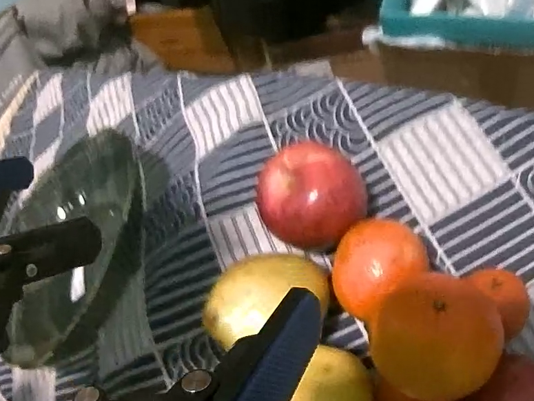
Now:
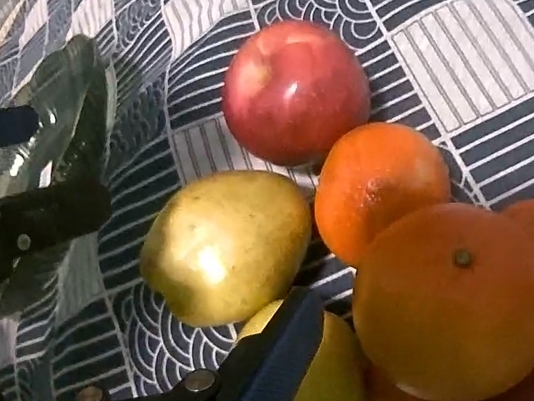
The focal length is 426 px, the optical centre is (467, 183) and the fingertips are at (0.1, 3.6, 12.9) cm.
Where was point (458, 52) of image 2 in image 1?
[431, 160]
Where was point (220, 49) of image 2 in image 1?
[244, 154]
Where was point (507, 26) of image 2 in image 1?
[467, 137]
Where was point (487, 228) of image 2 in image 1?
[455, 287]
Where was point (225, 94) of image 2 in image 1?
[258, 196]
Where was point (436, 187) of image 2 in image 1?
[419, 262]
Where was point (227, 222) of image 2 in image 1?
[271, 290]
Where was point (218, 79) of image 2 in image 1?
[246, 180]
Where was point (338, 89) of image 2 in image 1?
[346, 194]
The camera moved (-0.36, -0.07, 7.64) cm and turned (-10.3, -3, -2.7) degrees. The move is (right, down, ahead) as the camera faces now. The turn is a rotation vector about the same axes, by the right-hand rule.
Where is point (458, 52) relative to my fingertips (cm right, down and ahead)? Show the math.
Match in image 1: (431, 160)
Lens distortion: too large to triangulate
Depth: about 23.4 cm
Right of the camera: about -0.5 cm
Down from the camera: about -7.4 cm
Offset = (right, down, depth) - fingertips = (-0.5, -7.4, 23.4) - (0.1, 3.6, 12.9) = (-0.6, -11.0, 10.5) cm
If I closed now, would that point be between the fingertips? no
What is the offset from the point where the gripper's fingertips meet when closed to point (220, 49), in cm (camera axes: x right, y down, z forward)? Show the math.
Match in image 1: (244, 154)
Lens distortion: too large to triangulate
Depth: about 23.4 cm
Right of the camera: about -16.2 cm
Down from the camera: about -8.7 cm
Offset = (right, down, depth) - fingertips = (-16.2, -8.7, 23.4) - (0.1, 3.6, 12.9) = (-16.3, -12.3, 10.5) cm
If I closed now, would that point be between the fingertips? no
